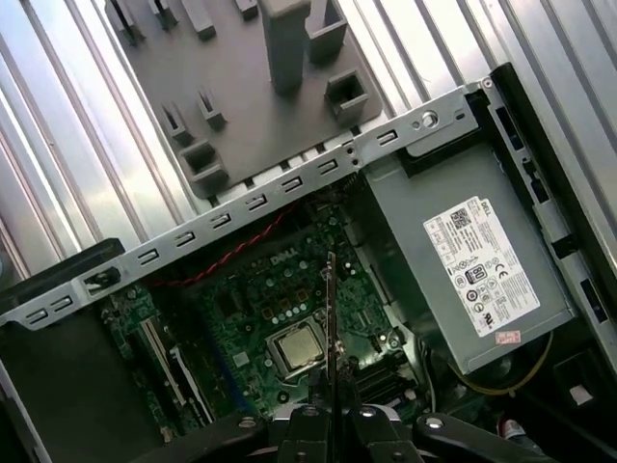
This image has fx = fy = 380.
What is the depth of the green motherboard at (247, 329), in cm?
36.2
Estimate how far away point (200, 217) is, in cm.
20.8
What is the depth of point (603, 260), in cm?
21.5
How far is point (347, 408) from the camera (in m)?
0.125
